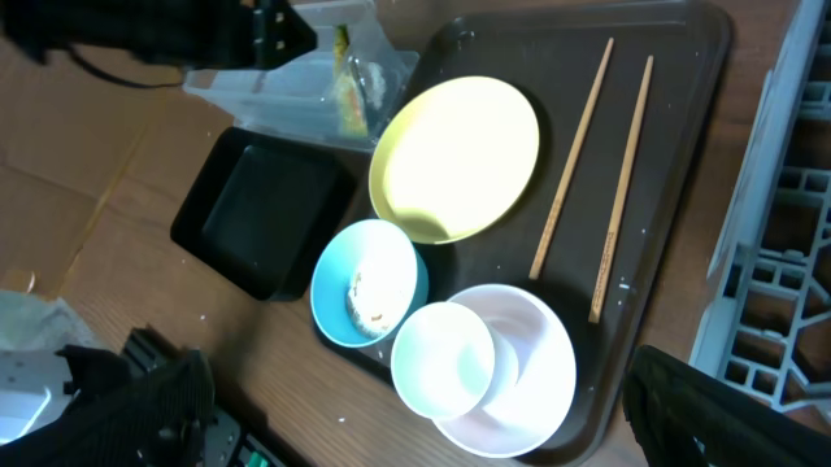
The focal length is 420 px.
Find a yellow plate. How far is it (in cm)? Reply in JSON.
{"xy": [455, 160], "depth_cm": 42.9}
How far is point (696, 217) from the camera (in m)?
0.31
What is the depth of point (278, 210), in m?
0.55
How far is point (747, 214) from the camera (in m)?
0.21
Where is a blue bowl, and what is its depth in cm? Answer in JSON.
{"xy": [373, 238], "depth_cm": 41.8}
